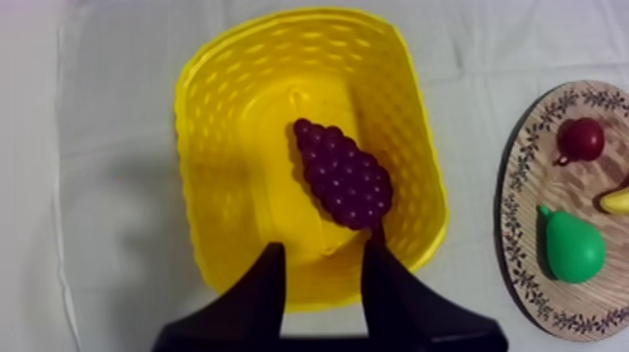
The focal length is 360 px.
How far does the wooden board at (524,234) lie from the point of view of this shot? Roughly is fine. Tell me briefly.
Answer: The camera is 13 inches from the wooden board at (524,234).
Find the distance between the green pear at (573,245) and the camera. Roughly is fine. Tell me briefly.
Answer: Its depth is about 12 inches.
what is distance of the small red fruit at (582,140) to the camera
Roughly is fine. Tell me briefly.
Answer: Depth: 12 inches.
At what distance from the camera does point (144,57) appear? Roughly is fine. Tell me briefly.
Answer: It's 16 inches away.
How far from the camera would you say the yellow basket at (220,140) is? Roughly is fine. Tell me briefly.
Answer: 14 inches, roughly.
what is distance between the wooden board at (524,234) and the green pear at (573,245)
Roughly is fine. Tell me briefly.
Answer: Looks like 2 inches.
